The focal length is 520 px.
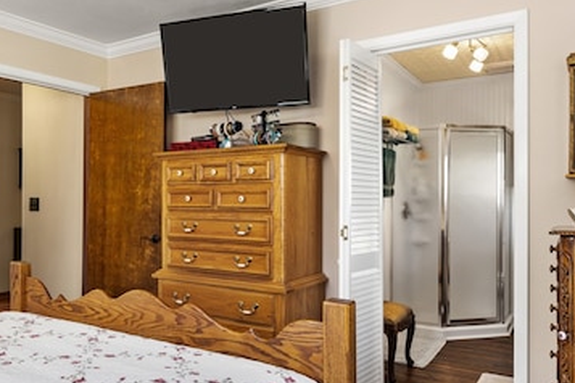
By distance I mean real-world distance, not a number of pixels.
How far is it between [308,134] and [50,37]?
6.94ft

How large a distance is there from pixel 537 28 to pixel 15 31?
3.23 metres

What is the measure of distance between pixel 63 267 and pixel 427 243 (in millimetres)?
3308

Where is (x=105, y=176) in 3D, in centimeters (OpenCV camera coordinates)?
(-142, -12, 399)

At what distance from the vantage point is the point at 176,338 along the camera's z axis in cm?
184

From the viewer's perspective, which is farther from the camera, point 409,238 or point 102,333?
point 409,238

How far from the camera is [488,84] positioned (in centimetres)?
532

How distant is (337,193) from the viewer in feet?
10.3

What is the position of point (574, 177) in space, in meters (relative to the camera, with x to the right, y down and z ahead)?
(1.28, -0.06, 2.43)

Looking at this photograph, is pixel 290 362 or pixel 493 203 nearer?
pixel 290 362

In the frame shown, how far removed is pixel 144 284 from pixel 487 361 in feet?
8.77

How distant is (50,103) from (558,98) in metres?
3.80

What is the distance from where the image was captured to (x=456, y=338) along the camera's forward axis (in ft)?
15.8

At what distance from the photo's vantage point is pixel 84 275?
4.09m

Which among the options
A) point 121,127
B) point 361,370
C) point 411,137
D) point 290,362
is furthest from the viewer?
point 411,137

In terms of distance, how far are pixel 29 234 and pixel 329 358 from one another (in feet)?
12.9

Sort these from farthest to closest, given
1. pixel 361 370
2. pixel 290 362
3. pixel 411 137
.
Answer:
pixel 411 137 > pixel 361 370 > pixel 290 362

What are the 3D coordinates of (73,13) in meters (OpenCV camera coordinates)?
(-1.45, -1.20, 3.43)

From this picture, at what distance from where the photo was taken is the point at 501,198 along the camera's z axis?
506 cm

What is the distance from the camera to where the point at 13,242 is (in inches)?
231

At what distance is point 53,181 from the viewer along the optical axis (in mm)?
4359

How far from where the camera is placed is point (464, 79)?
5423 millimetres
